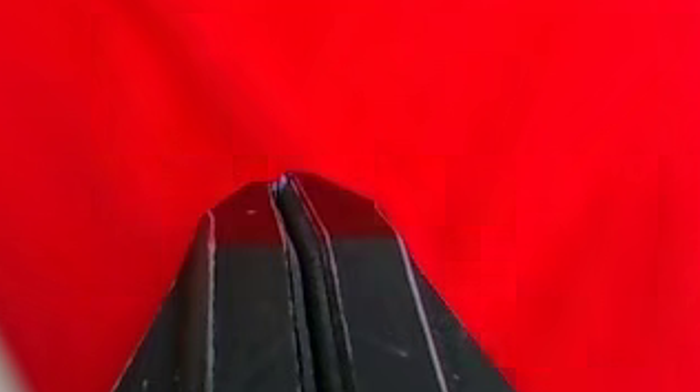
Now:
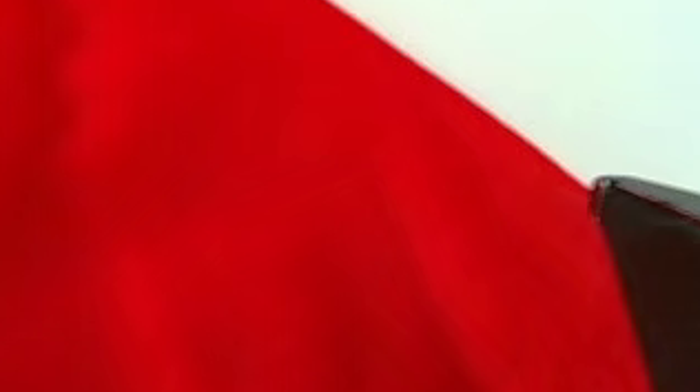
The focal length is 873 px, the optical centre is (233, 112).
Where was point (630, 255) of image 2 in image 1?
on the gripper
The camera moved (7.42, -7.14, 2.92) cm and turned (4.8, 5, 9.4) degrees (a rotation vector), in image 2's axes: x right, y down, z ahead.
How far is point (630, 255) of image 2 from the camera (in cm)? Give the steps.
In image 1: it moves with the camera, so can't triangulate
Depth by eye ≈ 9.2 cm
